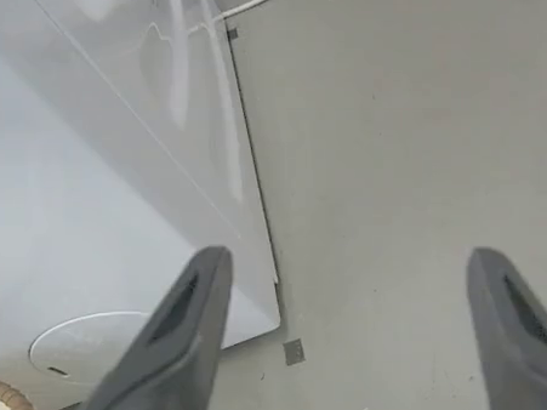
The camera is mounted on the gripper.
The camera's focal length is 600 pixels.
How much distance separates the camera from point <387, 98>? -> Looks like 61.5 centimeters.
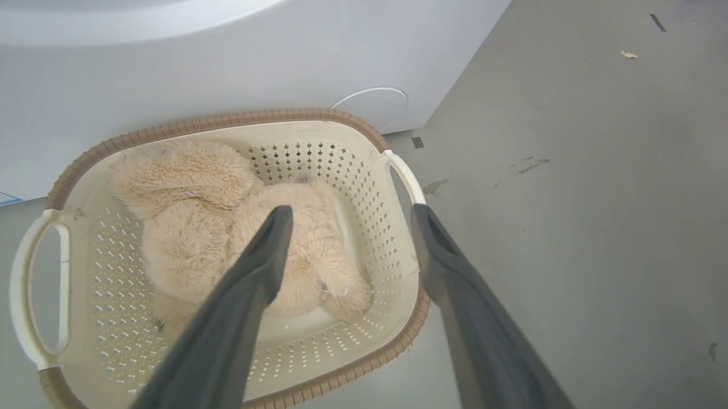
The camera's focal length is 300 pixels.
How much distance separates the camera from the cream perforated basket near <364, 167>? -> Looks like 32.6 centimeters.
